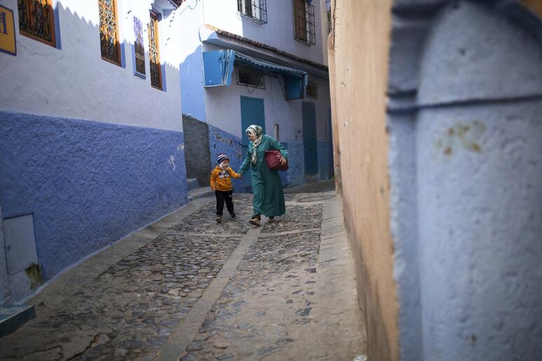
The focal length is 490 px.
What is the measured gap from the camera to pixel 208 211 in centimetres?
940

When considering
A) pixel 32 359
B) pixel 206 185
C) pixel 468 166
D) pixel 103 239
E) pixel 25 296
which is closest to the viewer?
pixel 468 166

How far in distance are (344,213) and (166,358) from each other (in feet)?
11.9

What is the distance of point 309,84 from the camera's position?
18431 millimetres

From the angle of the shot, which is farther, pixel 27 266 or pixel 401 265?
pixel 27 266

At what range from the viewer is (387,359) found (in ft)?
5.93

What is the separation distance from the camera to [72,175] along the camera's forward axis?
18.1 ft

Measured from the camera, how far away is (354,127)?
2.81m

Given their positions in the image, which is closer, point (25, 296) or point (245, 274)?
point (25, 296)

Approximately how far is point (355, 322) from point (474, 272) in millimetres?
2136

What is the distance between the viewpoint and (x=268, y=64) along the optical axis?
14.1 meters

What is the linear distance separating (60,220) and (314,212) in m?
4.63

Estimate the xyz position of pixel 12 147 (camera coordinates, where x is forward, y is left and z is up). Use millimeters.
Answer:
(4432, 2316, 293)

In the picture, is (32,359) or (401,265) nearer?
(401,265)

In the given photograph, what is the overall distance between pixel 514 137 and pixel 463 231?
0.95ft

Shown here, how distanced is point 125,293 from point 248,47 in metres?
10.1

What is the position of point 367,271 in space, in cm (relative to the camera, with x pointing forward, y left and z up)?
(242, -47, -44)

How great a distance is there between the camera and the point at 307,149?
18.3 metres

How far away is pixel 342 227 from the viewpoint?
6.62m

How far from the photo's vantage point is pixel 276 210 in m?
8.12

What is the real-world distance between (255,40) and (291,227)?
28.4ft

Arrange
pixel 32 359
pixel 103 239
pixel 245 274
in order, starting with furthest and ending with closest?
pixel 103 239
pixel 245 274
pixel 32 359

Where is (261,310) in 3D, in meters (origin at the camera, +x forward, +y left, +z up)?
(4.04, 0.08, -1.06)
